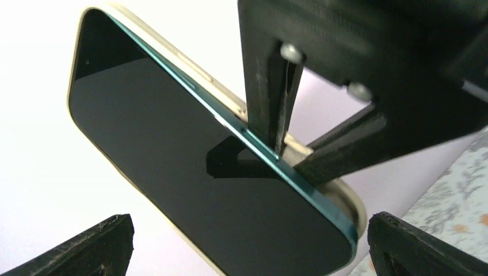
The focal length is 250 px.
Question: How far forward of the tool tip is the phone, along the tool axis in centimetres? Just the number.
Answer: 0.6

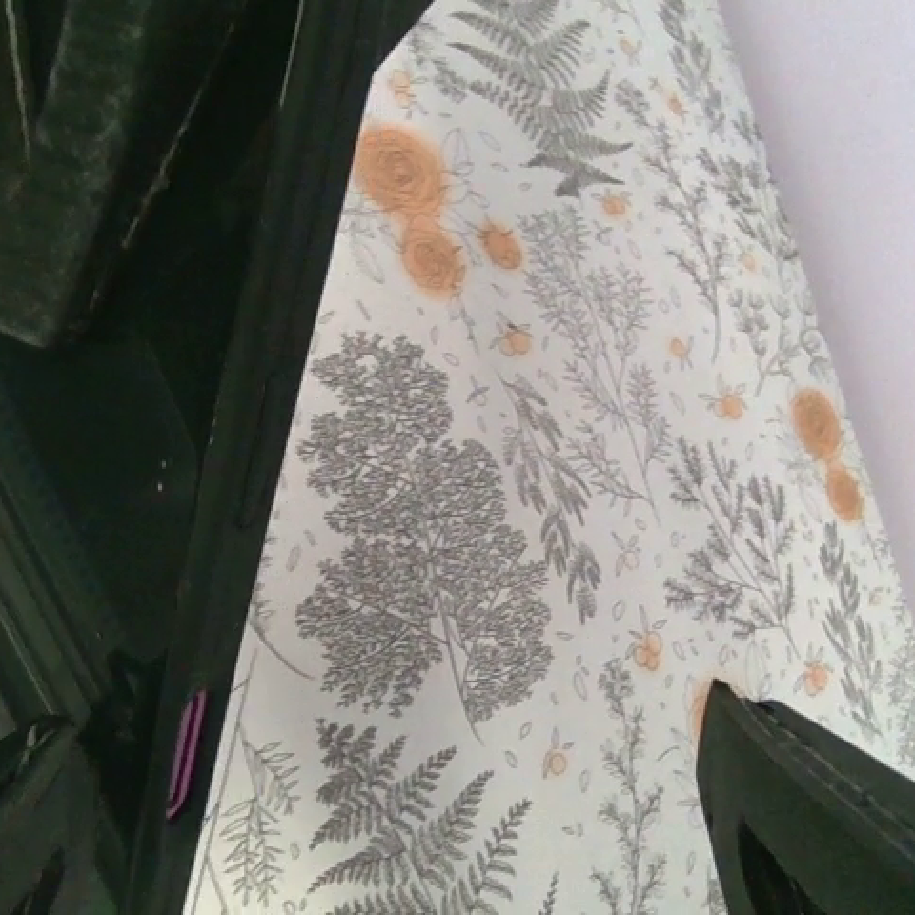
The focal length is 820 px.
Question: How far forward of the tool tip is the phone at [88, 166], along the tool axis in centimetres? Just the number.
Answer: 0.8

